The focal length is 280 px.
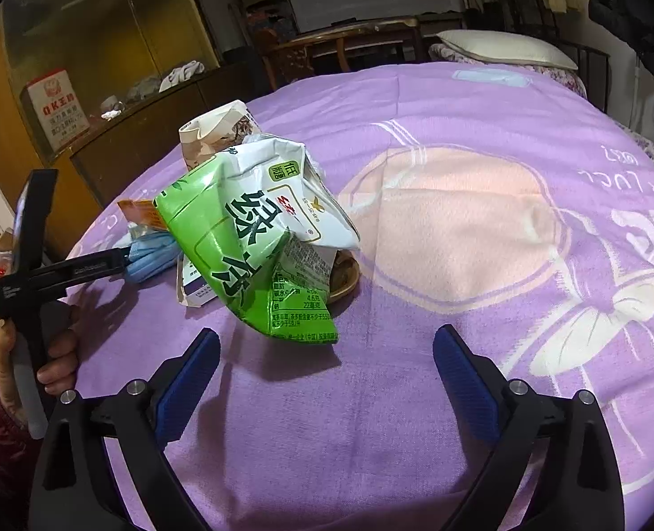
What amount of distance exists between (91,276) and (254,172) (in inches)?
6.67

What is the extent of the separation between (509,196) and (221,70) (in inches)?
48.40

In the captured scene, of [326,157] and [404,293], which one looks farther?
[326,157]

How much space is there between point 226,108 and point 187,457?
0.217 meters

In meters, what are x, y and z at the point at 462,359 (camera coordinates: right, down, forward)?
(0.044, 0.032, 0.079)

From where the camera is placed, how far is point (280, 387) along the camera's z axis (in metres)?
0.111

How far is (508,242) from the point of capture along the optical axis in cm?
12.3

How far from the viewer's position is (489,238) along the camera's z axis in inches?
5.09

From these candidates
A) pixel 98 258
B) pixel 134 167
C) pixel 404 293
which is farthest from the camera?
pixel 134 167

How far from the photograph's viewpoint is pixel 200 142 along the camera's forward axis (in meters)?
0.176

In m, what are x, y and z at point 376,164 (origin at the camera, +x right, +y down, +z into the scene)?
(0.040, -0.080, 0.207)

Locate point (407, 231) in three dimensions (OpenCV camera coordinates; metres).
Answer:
(0.045, -0.019, 0.148)

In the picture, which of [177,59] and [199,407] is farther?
[177,59]

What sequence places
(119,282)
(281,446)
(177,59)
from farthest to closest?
(177,59)
(119,282)
(281,446)

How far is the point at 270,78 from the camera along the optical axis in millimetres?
1064

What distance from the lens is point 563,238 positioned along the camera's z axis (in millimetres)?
111

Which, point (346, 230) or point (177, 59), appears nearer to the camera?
point (346, 230)

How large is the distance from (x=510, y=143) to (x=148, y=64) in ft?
5.571

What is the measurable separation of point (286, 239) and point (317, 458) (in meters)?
0.085

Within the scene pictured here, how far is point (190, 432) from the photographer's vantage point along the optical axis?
10.5 cm

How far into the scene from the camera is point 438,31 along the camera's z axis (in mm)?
1993

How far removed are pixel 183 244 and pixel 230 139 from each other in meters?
0.129

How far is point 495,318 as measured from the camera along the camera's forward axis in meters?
0.101
